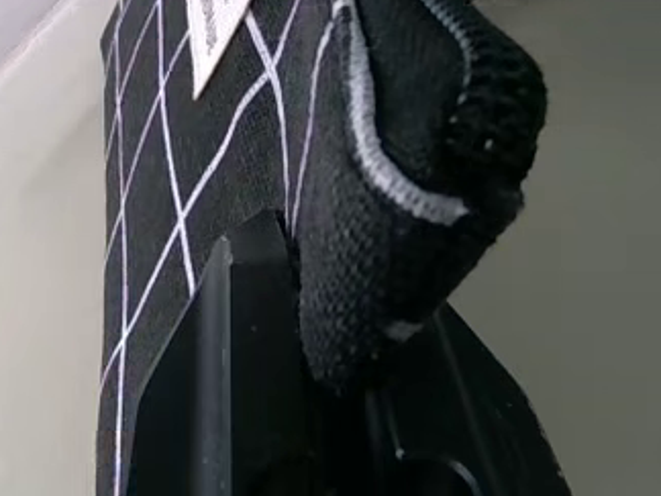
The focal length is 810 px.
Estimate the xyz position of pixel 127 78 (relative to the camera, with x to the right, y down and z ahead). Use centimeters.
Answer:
(-5.1, -4.3, 19.8)

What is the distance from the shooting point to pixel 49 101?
10.37 inches

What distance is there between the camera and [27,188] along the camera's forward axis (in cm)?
23.9

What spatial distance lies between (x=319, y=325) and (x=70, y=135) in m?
0.206

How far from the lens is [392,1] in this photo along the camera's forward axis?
2.90 inches

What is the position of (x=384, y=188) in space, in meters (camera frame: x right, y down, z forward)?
(0.004, -0.004, 0.059)

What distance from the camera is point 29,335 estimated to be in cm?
20.4

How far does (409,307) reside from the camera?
6.2 cm

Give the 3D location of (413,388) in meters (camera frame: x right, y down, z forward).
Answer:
(0.006, 0.011, 0.067)

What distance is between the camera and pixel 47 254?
0.221m

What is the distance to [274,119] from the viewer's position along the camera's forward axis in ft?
0.382

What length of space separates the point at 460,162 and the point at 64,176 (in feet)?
0.664

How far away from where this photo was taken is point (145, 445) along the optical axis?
0.063 m

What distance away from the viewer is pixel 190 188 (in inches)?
5.54
